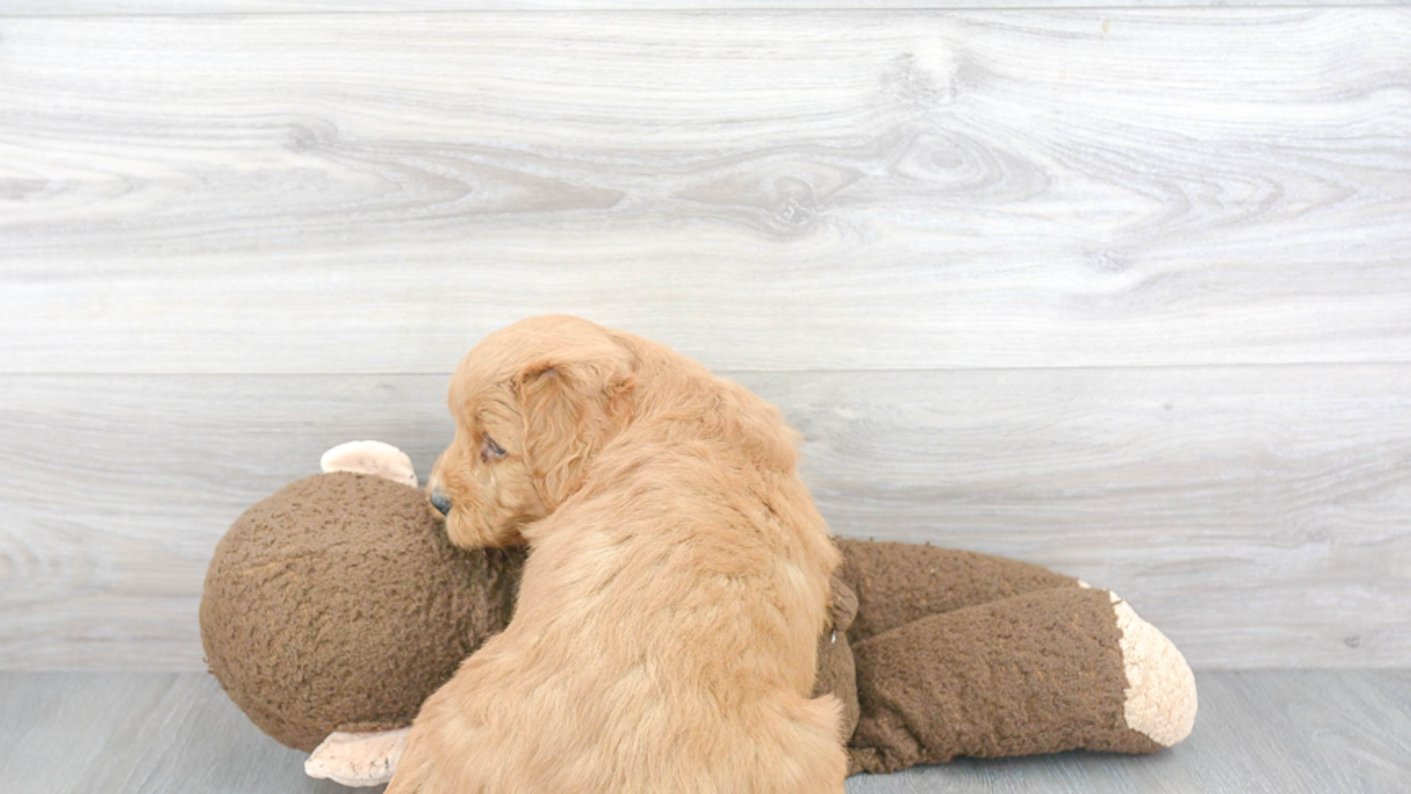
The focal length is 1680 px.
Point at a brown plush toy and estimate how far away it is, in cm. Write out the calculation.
Position in the image: (889, 640)
Endpoints: (210, 600), (1192, 681)
Span in pixels = √((1192 - 210)² + (681 - 600)²) = 985 px
Real span ≈ 48.0 cm
Depth = focal length · real span / span in pixels = 1680 · 48.0 / 985 = 81.9 cm
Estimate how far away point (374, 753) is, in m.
0.783
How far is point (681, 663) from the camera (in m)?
0.658
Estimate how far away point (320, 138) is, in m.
0.875
